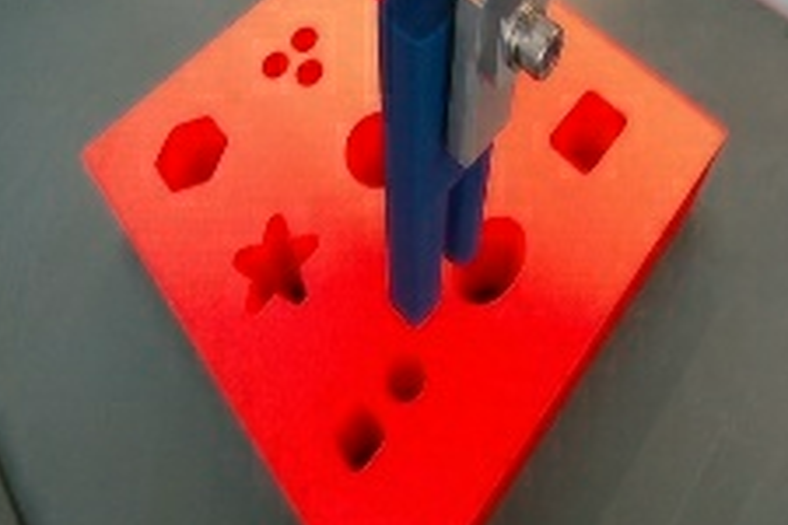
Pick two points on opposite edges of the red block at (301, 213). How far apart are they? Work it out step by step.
Real size: about 23.8 cm
Edges: (138, 105), (570, 391)
Size in pixels = sqrt((570 - 138)^2 + (391 - 105)^2) = 518 px
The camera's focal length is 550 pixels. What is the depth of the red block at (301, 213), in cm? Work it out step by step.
Depth = focal length * real size / size in pixels = 550 * 23.8 / 518 = 25.3 cm
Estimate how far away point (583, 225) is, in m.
0.245
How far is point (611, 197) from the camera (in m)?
0.250
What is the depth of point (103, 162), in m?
0.273
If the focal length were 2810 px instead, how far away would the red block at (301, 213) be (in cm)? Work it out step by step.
Depth = focal length * real size / size in pixels = 2810 * 23.8 / 518 = 129.1 cm
